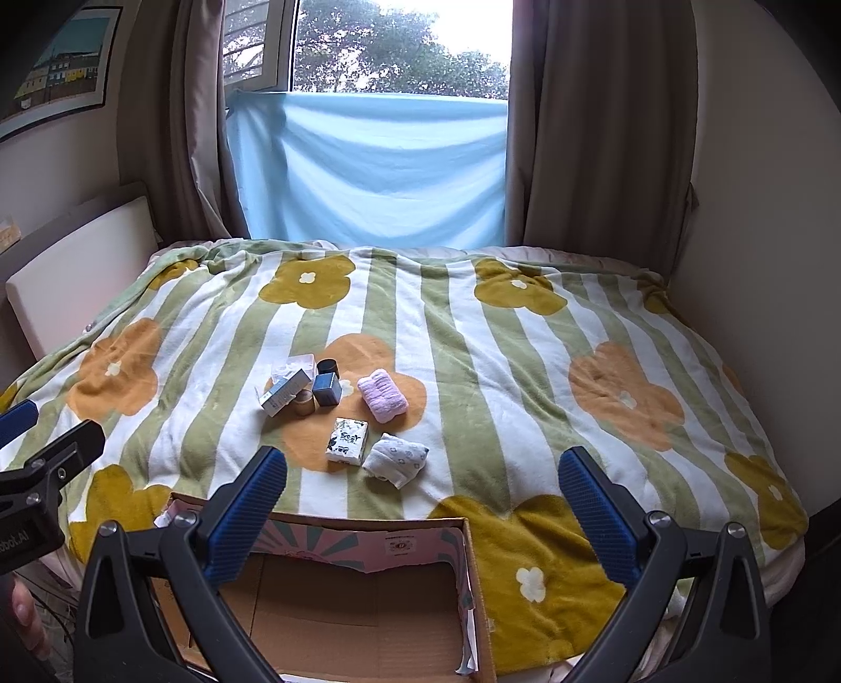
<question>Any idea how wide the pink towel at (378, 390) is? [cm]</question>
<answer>About 5.0 cm.</answer>
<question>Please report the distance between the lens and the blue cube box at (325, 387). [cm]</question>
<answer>About 47.4 cm.</answer>
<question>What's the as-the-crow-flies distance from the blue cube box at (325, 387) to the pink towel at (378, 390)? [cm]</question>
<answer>About 8.1 cm.</answer>
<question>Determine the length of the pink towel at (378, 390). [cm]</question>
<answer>About 7.4 cm.</answer>
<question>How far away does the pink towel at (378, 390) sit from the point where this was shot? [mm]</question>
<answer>About 473 mm.</answer>
